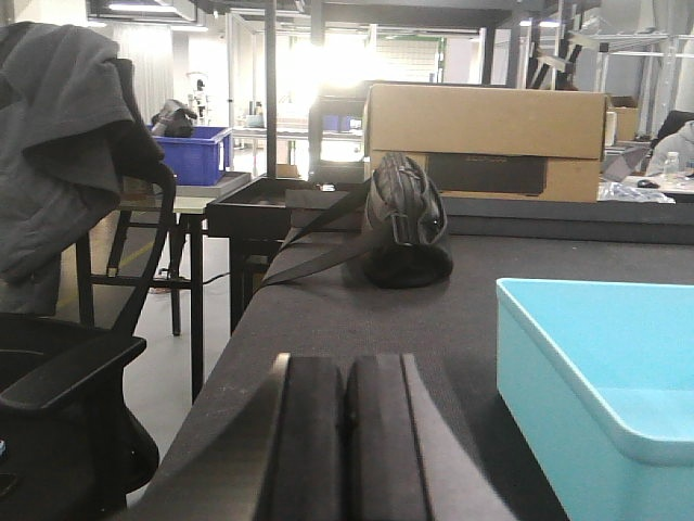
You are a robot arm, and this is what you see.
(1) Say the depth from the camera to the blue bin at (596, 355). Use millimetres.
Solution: 475 millimetres
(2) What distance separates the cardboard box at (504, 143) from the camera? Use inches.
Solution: 41.8 inches
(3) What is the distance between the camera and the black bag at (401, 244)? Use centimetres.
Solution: 62.5 centimetres
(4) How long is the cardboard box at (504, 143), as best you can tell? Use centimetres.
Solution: 44.0 centimetres
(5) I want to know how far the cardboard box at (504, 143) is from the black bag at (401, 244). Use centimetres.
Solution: 54.3 centimetres
